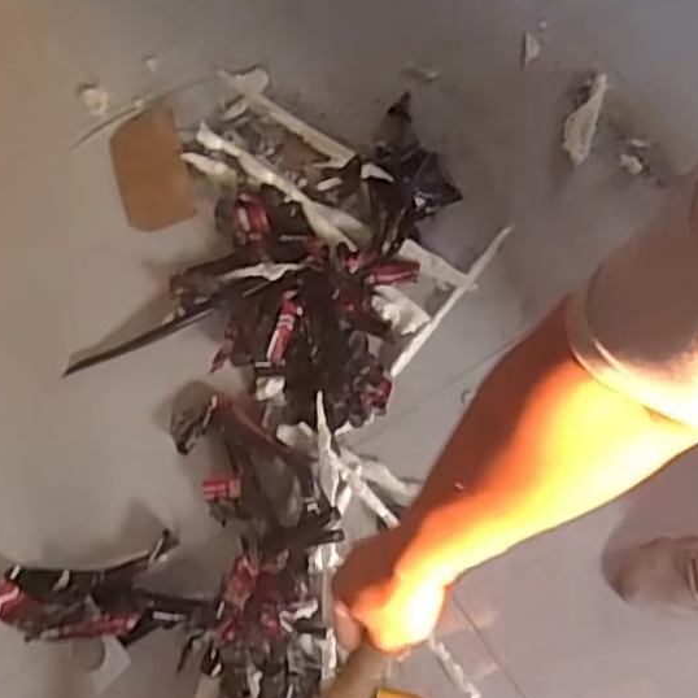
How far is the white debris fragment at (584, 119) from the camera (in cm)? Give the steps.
Opposite edges: (597, 73), (572, 167)
Actual size ≈ 18.0 cm
Size in pixels = √((597 - 572)² + (167 - 73)²) = 97 px
Focal length ≈ 840 px
Depth = focal length × actual size / size in pixels = 840 × 18.0 / 97 = 155.9 cm
